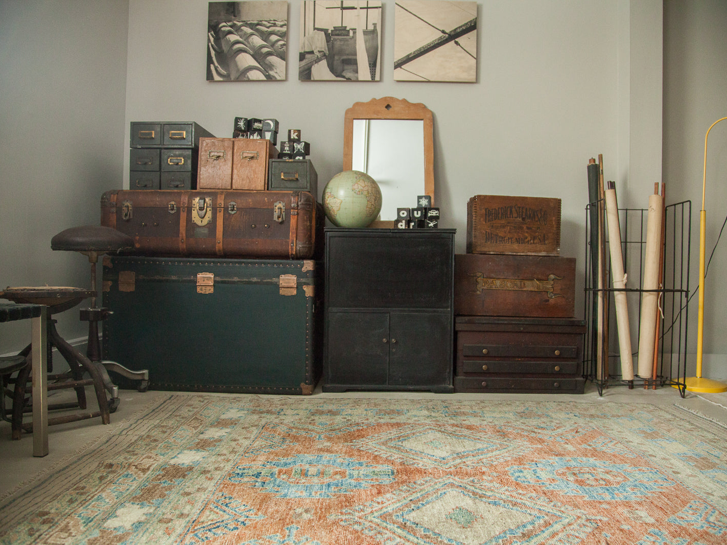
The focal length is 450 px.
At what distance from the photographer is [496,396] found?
2791 millimetres

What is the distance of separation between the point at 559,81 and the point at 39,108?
3641mm

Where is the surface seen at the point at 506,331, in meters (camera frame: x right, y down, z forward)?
(0.94, 0.39, 2.89)

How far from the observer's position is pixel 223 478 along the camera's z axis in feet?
5.24

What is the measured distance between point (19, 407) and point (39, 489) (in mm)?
656

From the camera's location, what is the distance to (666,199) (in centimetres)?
341

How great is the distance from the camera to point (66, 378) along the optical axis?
2429 mm

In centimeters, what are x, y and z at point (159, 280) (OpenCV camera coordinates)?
(-127, 5, 283)

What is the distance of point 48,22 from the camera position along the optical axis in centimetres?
284

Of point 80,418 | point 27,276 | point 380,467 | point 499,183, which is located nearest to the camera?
point 380,467

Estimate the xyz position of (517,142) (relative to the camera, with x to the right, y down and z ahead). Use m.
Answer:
(1.23, -1.03, 3.51)

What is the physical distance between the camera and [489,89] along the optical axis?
3525 mm

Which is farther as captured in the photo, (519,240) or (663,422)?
(519,240)

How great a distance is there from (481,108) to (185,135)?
2227 mm

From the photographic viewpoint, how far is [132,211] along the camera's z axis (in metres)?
2.89

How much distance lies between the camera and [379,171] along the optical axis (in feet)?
11.4

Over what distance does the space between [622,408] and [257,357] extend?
218cm

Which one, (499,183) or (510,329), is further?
(499,183)

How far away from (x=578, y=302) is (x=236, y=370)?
260cm

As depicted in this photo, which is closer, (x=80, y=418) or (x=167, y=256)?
(x=80, y=418)

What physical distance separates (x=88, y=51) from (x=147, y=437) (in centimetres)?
276

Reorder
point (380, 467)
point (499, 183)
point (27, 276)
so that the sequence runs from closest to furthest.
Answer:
1. point (380, 467)
2. point (27, 276)
3. point (499, 183)

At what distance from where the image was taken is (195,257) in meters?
2.90
